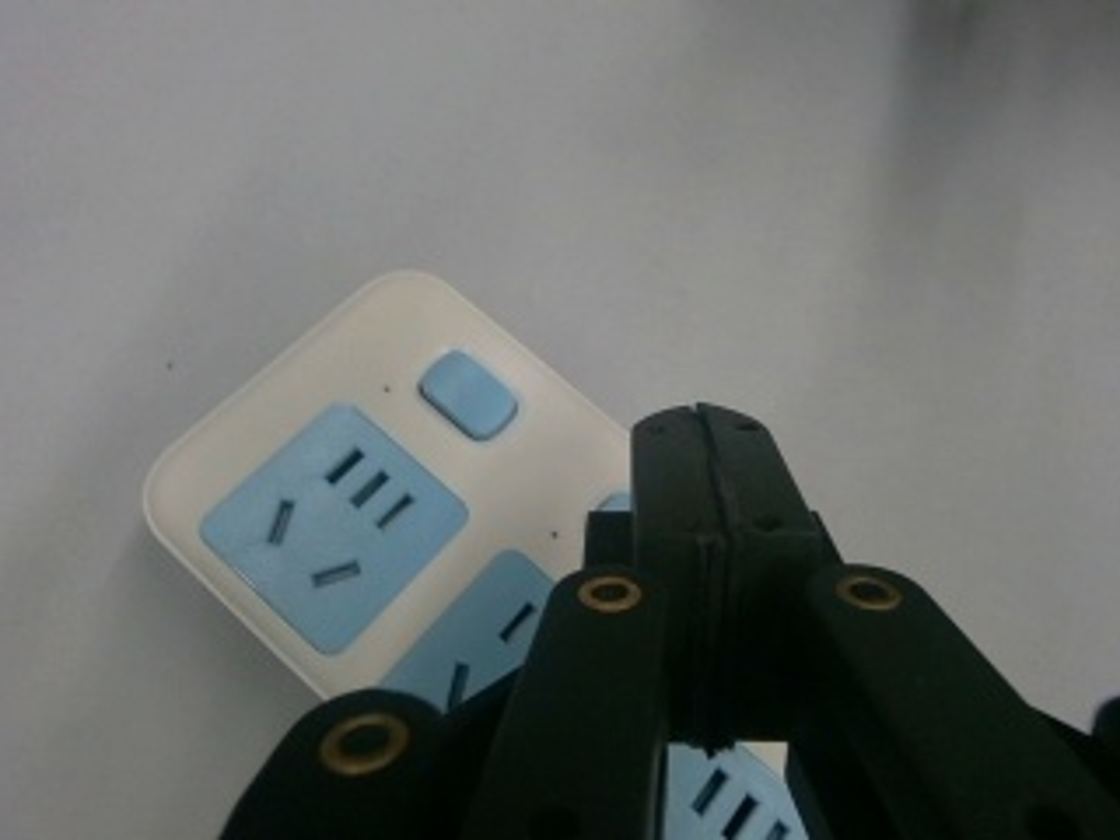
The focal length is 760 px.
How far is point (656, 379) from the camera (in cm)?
18.5
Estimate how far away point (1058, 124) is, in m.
0.236
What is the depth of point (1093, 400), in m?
0.200
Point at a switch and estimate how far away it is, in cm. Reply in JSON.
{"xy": [467, 390], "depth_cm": 14.5}
